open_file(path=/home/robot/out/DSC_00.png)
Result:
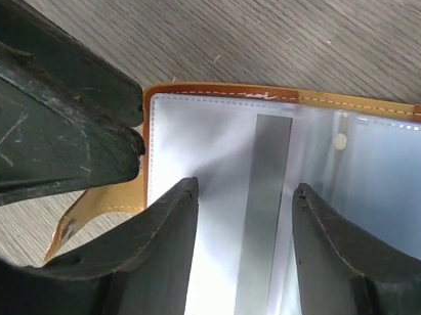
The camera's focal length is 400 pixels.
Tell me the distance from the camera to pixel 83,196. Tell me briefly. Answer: In camera coordinates, pixel 83,196 has a depth of 16.8 centimeters.
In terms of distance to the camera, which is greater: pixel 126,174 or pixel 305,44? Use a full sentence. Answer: Comparing pixel 305,44 and pixel 126,174, the more distant object is pixel 305,44.
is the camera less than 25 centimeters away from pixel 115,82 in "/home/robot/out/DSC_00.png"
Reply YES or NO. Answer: YES
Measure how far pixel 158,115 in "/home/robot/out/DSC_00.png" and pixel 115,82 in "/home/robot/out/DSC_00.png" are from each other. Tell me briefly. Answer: Pixel 158,115 in "/home/robot/out/DSC_00.png" and pixel 115,82 in "/home/robot/out/DSC_00.png" are 3.3 centimeters apart.
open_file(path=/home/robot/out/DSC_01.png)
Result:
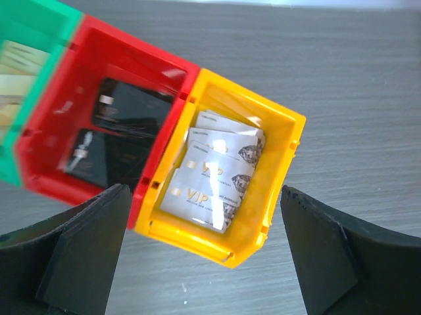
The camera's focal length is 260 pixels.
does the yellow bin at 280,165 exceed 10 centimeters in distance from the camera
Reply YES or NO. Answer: YES
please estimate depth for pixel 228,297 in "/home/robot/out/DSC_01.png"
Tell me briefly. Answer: Pixel 228,297 in "/home/robot/out/DSC_01.png" is at a depth of 31.3 centimeters.
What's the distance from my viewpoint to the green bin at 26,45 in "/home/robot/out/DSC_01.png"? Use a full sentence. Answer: Measured from the camera, the green bin at 26,45 in "/home/robot/out/DSC_01.png" is 29.4 centimeters away.
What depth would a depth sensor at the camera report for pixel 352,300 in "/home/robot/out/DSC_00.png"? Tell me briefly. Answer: The camera is separated from pixel 352,300 in "/home/robot/out/DSC_00.png" by 6.3 centimeters.
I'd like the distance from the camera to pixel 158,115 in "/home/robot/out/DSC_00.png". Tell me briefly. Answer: The camera is separated from pixel 158,115 in "/home/robot/out/DSC_00.png" by 16.8 centimeters.
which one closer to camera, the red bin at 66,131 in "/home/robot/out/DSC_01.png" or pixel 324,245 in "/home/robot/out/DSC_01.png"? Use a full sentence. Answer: Comparing the red bin at 66,131 in "/home/robot/out/DSC_01.png" with pixel 324,245 in "/home/robot/out/DSC_01.png", the nearer to the camera is pixel 324,245 in "/home/robot/out/DSC_01.png".
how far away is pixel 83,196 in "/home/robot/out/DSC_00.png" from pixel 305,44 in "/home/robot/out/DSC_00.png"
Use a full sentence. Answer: A string stretched from pixel 305,44 in "/home/robot/out/DSC_00.png" to pixel 83,196 in "/home/robot/out/DSC_00.png" would measure 10.6 centimeters.
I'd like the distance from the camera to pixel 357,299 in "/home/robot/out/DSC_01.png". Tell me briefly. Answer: The scene depth at pixel 357,299 in "/home/robot/out/DSC_01.png" is 7.5 centimeters.
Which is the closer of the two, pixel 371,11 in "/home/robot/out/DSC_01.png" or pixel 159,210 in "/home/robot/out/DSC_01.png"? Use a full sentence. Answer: Between pixel 371,11 in "/home/robot/out/DSC_01.png" and pixel 159,210 in "/home/robot/out/DSC_01.png", the lens is nearest to pixel 159,210 in "/home/robot/out/DSC_01.png".
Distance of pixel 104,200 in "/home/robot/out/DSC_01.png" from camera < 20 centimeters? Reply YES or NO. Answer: YES
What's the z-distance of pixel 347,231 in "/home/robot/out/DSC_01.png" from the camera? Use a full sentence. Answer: Along the camera's viewing axis, pixel 347,231 in "/home/robot/out/DSC_01.png" is 7.9 centimeters out.
